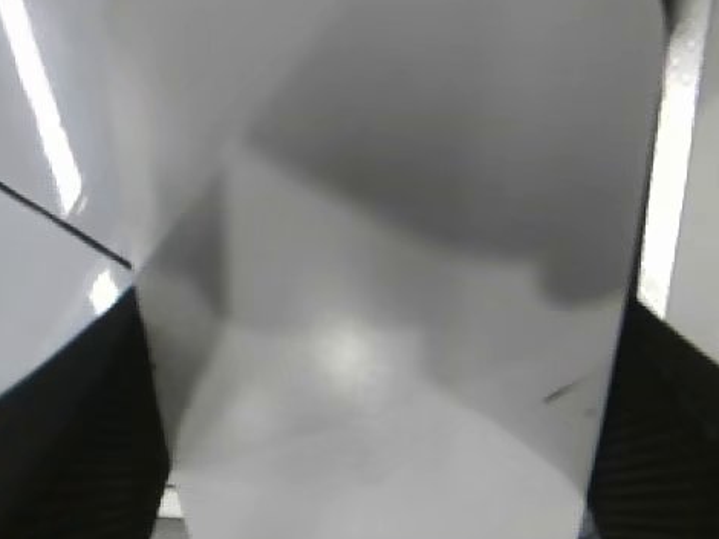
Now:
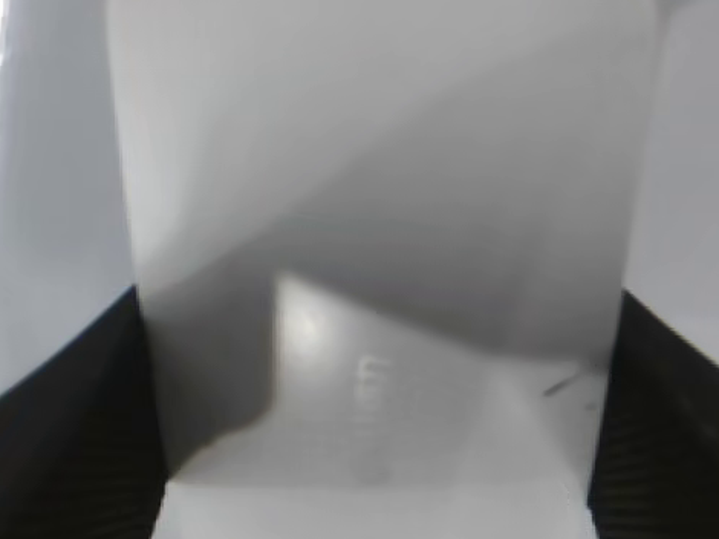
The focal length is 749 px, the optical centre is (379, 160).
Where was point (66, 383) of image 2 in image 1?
on the gripper
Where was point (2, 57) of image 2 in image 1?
out of view
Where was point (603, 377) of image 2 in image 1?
on the gripper
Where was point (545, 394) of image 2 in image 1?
moved
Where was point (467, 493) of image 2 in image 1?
out of view
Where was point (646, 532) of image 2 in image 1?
on the gripper
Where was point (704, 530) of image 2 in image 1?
on the gripper
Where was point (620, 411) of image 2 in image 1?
on the gripper
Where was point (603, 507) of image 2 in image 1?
on the gripper
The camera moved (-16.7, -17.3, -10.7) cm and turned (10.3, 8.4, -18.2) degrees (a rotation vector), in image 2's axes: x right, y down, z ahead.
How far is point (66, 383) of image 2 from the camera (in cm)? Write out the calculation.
In image 1: it moves with the camera, so can't triangulate
Estimated depth ≈ 8.5 cm
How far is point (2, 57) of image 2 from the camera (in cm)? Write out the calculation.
In image 1: out of view, so can't triangulate
Estimated depth ≈ 18.4 cm
